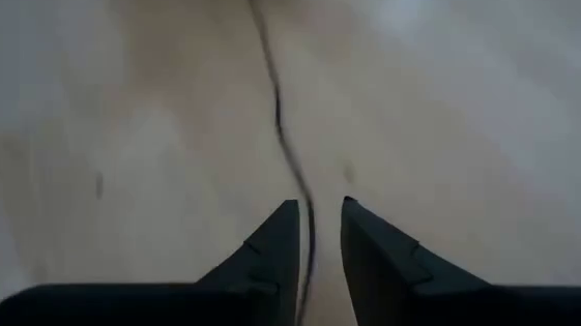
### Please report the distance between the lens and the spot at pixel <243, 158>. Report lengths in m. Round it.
approximately 0.16 metres

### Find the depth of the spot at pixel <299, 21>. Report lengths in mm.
approximately 200 millimetres

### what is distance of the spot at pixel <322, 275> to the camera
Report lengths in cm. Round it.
approximately 14 centimetres

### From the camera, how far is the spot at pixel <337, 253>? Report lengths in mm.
approximately 144 millimetres

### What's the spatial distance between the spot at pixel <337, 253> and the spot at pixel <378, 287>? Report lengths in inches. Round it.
approximately 3 inches

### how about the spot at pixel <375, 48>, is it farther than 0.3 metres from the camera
no

